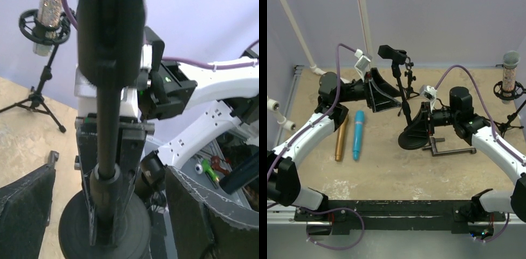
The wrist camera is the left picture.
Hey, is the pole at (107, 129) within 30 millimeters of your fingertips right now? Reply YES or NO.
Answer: NO
